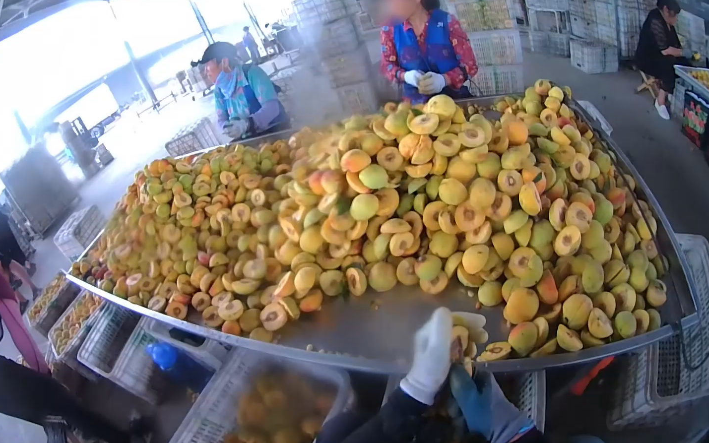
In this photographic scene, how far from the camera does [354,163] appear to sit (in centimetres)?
65.4

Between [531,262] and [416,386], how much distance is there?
300 millimetres

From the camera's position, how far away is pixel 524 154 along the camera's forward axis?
1.859 feet

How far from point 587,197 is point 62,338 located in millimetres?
2145

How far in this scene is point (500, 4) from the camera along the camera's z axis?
1633mm

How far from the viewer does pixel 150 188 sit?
0.939 m

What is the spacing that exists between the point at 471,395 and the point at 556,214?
1.261 feet

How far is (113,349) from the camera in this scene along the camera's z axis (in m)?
1.072

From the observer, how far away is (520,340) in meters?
0.438

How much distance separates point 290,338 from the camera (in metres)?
0.616

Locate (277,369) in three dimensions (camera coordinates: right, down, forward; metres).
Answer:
(-0.236, 0.492, 0.895)

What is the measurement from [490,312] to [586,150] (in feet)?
1.658

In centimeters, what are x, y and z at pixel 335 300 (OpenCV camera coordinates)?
(-3.9, 17.9, 67.4)

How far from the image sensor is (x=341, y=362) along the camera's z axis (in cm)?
55.1

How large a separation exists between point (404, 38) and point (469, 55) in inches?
12.66

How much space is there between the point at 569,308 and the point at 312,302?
1.747 feet

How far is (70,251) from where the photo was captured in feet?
4.595

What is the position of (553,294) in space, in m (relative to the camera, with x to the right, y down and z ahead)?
(0.368, 0.137, 0.458)
